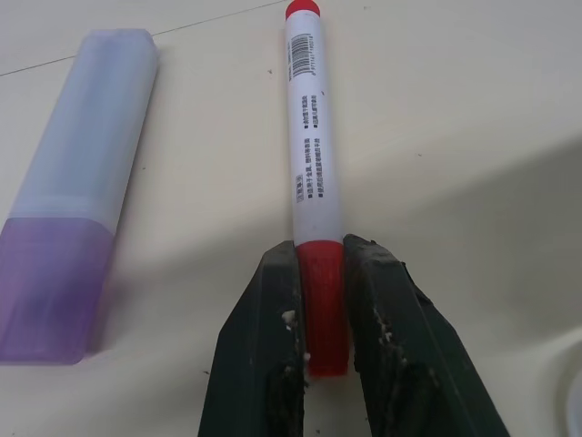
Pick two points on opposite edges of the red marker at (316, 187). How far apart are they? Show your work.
True size ≈ 1.3 cm
Edges: (293, 189), (337, 186)
Size in the image = √((337 - 293)² + (189 - 186)²) = 44 px
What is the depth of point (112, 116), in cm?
11.7
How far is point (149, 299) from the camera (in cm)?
10.2
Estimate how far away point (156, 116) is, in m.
0.139
